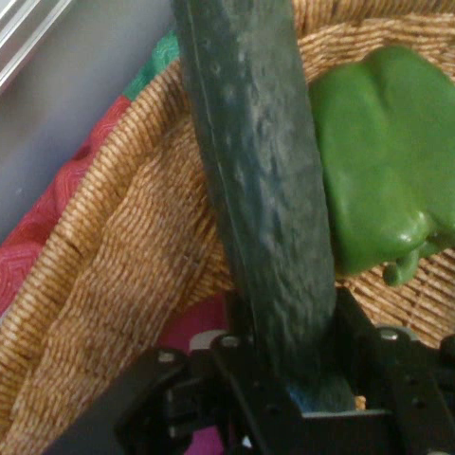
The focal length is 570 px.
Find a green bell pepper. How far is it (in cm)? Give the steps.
Location: (402, 136)
Edges: (388, 46), (419, 258)
Apparent size = sqrt((419 - 388)^2 + (258 - 46)^2) = 214 px
Real size ≈ 8.0 cm
Distance = focal length * real size / apparent size = 570 * 8.0 / 214 = 21.3 cm
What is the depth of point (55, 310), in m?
0.21
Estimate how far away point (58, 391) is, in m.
0.23
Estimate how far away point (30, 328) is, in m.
0.20
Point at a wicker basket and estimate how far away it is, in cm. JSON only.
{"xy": [132, 253], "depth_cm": 23.8}
